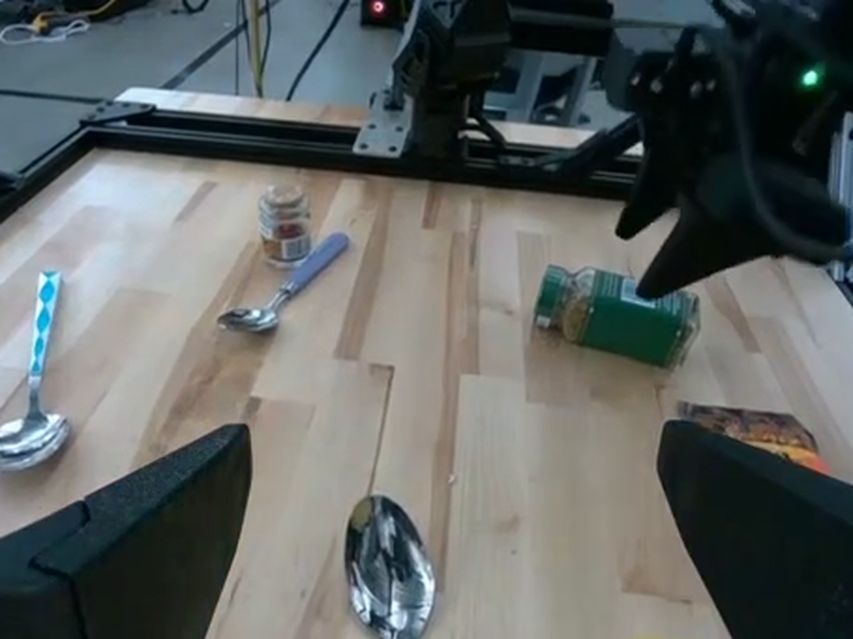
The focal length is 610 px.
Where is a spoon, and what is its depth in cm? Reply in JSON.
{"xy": [389, 570], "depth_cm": 27.8}
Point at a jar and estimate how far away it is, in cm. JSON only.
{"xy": [285, 220], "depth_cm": 47.2}
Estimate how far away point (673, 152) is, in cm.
36.7
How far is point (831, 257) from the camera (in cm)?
27.9
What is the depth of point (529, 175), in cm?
61.4
